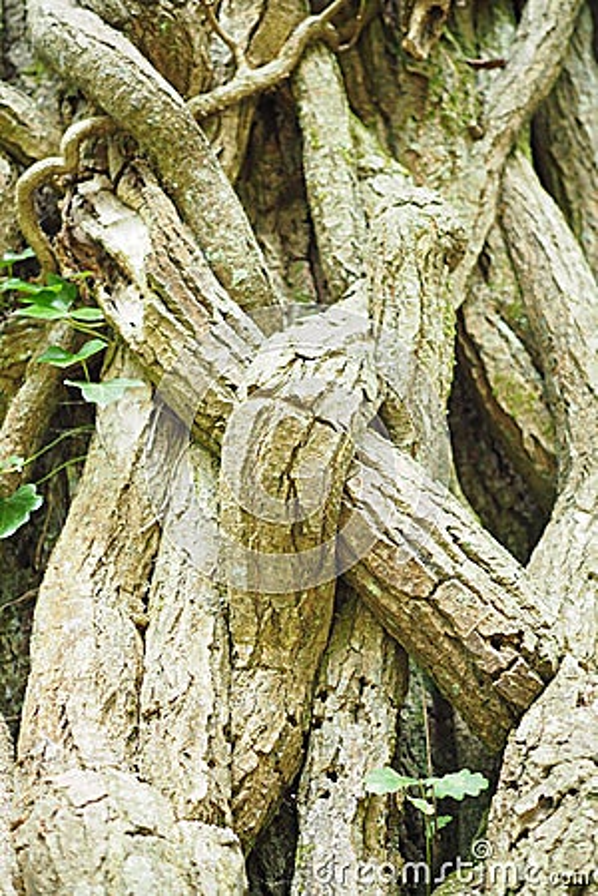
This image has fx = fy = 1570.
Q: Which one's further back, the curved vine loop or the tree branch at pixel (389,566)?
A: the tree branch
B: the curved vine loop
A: B
